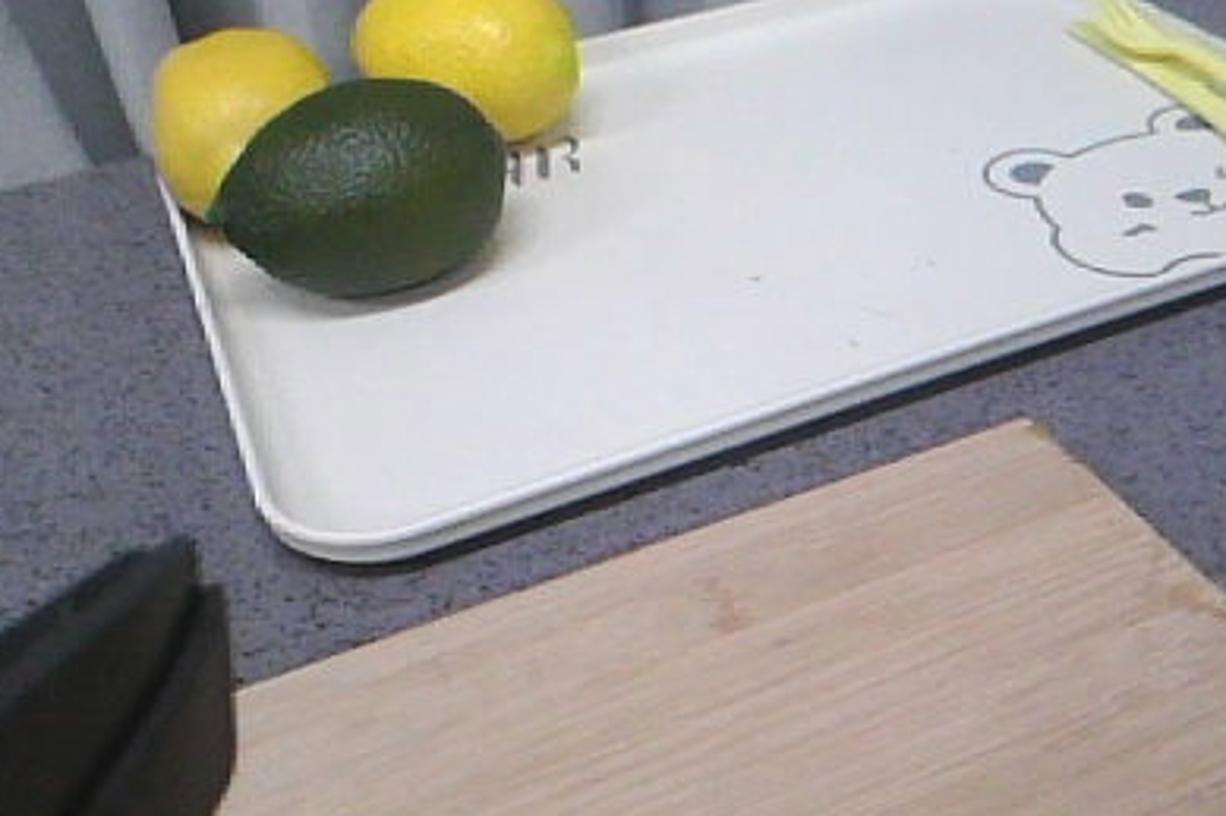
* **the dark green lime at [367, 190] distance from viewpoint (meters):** 0.446
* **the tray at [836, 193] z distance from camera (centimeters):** 52.4
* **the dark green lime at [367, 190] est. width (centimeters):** 8.1
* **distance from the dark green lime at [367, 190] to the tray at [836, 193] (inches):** 6.3
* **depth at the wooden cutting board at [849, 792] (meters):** 0.294
